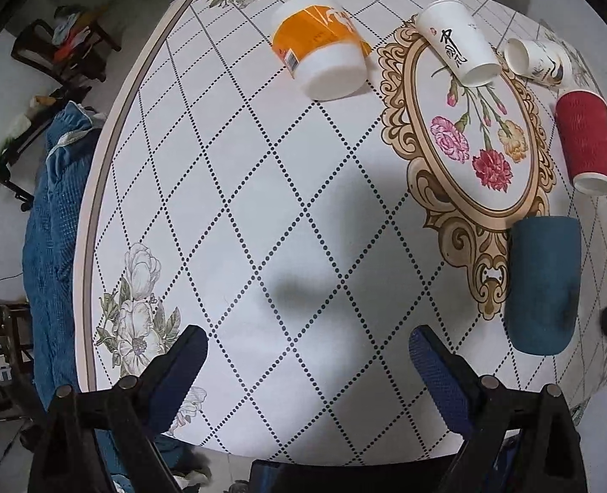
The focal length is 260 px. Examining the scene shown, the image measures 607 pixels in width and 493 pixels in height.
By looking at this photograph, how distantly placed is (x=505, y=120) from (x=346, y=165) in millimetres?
201

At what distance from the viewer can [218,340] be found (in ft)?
0.67

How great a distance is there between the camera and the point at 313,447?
18.4 centimetres

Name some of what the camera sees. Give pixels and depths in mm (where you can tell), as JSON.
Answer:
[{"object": "worktop", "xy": [237, 202], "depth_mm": 216}, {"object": "blue quilted cover", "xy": [56, 227]}]

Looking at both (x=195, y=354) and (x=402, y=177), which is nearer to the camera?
(x=195, y=354)

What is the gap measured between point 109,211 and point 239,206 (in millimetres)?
167

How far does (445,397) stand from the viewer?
0.230 ft

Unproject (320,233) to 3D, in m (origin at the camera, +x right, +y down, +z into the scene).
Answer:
(0.013, -0.010, 0.206)

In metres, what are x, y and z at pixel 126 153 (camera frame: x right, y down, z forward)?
(-0.209, -0.110, 0.240)

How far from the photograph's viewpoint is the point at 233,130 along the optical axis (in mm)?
225

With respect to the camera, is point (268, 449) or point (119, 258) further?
point (119, 258)

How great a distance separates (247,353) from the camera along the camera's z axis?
201 millimetres

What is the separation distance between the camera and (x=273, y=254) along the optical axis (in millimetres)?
208

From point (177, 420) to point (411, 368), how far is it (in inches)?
9.17

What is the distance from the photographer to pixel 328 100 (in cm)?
21.4

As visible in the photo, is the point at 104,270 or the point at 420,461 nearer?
the point at 420,461

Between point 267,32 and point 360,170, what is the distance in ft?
0.73

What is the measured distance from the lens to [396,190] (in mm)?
203
